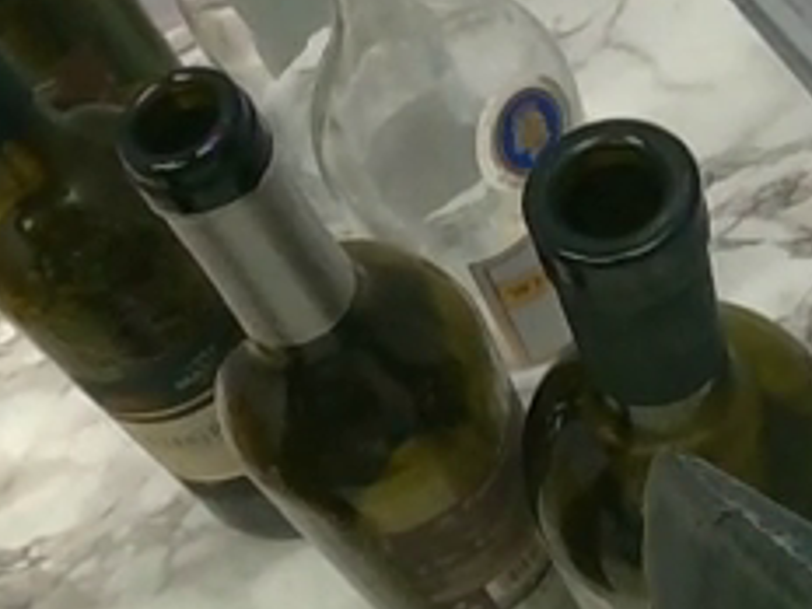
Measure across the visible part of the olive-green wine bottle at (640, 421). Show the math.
Real size ≈ 6.4 cm
Edges: (534, 488), (784, 333)
Apparent size = sqrt((784 - 534)^2 + (488 - 333)^2) = 294 px
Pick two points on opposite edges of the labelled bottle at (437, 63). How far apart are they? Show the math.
Real size ≈ 7.9 cm
Edges: (319, 156), (512, 5)
Apparent size = sqrt((512 - 319)^2 + (156 - 5)^2) = 245 px
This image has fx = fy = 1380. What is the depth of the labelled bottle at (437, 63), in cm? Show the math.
Distance from the camera = focal length * real size / apparent size = 1380 * 7.9 / 245 = 44.5 cm
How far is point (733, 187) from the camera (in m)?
0.555
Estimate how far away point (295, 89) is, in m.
0.509
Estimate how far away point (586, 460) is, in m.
0.296
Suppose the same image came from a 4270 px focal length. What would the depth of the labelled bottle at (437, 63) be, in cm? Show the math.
Distance from the camera = focal length * real size / apparent size = 4270 * 7.9 / 245 = 137.7 cm
